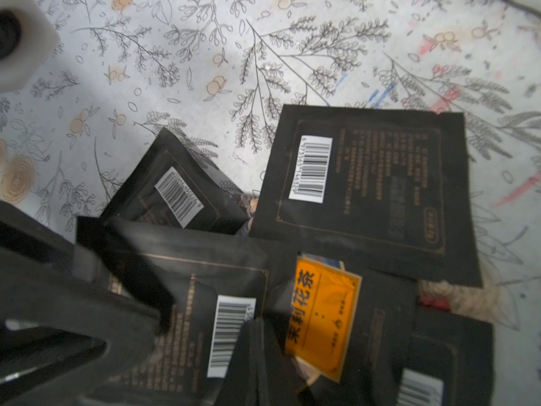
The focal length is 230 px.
What's the length of the vector from the flat black sachet at column 366, row 190 to the orange-labelled sachet at column 321, row 316 (mm)?
=> 56
Tell me the distance from the viewpoint to the flat black sachet at column 366, row 190. (in mm)
=> 109
Between the point at column 404, row 325 and the point at column 346, row 103, how far is it (mm)?
=> 104
Can you tell how far the orange-labelled sachet at column 321, row 316 is from the camera (mm)?
=> 92
What distance is the point at column 346, row 103 from the camera at (mm)?
=> 130
